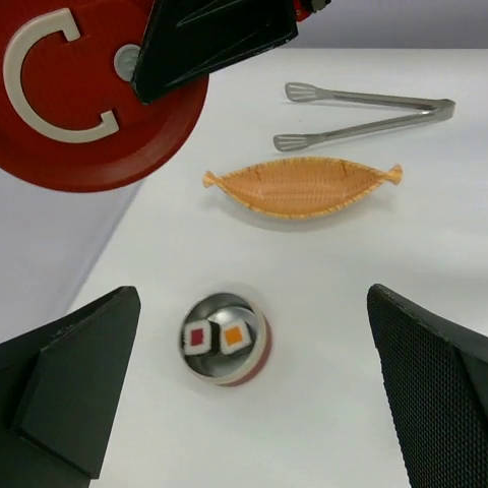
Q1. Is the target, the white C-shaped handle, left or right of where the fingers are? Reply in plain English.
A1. Left for the white C-shaped handle.

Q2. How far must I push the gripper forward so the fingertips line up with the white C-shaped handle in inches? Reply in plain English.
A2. 3.3 in from the fingertips.

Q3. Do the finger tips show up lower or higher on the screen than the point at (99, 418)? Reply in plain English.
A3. In the image, the finger tips appear higher than the point at (99, 418).

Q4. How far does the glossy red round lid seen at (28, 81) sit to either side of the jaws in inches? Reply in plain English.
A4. It comes to 3.6 in to the left.

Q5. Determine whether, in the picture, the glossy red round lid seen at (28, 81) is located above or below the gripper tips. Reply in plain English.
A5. The glossy red round lid seen at (28, 81) appears above the gripper tips in the picture.

